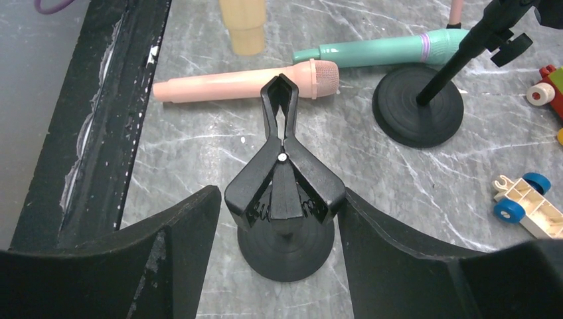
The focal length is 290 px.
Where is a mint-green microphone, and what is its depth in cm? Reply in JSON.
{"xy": [429, 48], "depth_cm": 36.8}
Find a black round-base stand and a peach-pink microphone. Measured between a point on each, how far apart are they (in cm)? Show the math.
Black round-base stand: pixel (421, 125), depth ≈ 35.5 cm
Peach-pink microphone: pixel (313, 73), depth ≈ 34.4 cm
Offset across the image ≈ 14.7 cm
Depth offset = 35.5 − 34.4 = 1.1 cm
Straight-line distance = √(offset across the image² + depth offset²) = √(14.7² + 1.1²) = 14.7 cm
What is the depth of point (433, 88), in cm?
32.9
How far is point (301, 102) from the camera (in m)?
0.384
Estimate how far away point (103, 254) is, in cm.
6.1
